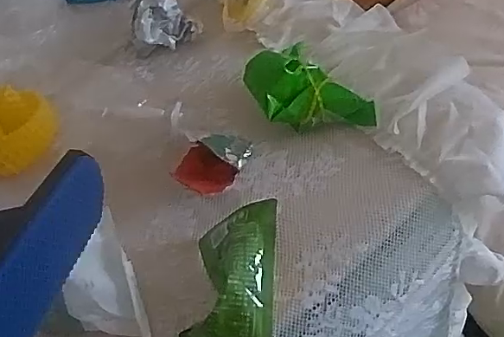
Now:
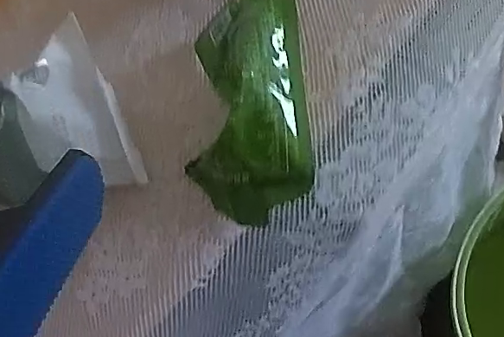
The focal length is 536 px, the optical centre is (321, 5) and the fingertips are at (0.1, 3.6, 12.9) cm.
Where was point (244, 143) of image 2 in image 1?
[222, 327]
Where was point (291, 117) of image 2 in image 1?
[260, 314]
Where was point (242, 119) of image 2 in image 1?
[223, 311]
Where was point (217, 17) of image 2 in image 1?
[217, 227]
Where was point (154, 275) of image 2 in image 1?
out of view
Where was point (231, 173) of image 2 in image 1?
out of view
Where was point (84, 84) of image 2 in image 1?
[110, 257]
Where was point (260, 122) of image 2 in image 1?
[236, 314]
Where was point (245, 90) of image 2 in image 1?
[228, 291]
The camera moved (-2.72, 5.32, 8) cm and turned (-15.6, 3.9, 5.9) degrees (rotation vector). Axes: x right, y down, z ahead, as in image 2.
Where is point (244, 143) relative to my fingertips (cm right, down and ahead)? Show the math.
Same point in image 1: (222, 327)
Lens distortion: too large to triangulate
Depth by eye ~ 21.0 cm
Right of the camera ~ -3.1 cm
Down from the camera ~ 5.6 cm
Offset = (right, down, depth) - fingertips = (-3.1, 5.6, 21.0) - (0.1, 3.6, 12.9) = (-3.2, 2.0, 8.1) cm
Would the fingertips close on that exact spot? no
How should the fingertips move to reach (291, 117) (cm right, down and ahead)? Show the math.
Same point in image 1: (260, 314)
Lens distortion: too large to triangulate
Depth by eye ~ 21.5 cm
Right of the camera = (x - centre x) * depth / focal length = (291 - 321) * 21.5 / 536 = -1.2 cm
Down from the camera = (y - centre y) * depth / focal length = (117 - 5) * 21.5 / 536 = 4.5 cm
Offset = (right, down, depth) - fingertips = (-1.2, 4.5, 21.5) - (0.1, 3.6, 12.9) = (-1.3, 0.9, 8.6) cm
Would the fingertips close on that exact spot? no
